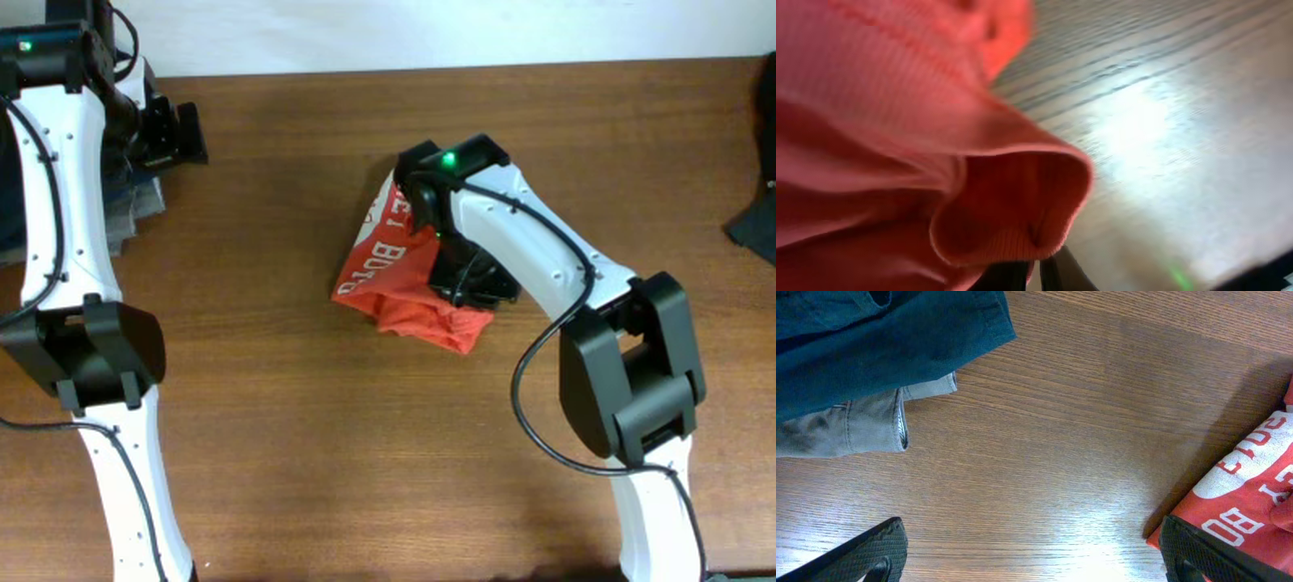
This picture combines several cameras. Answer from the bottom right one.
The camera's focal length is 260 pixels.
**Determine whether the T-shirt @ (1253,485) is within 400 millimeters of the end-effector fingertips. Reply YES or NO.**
YES

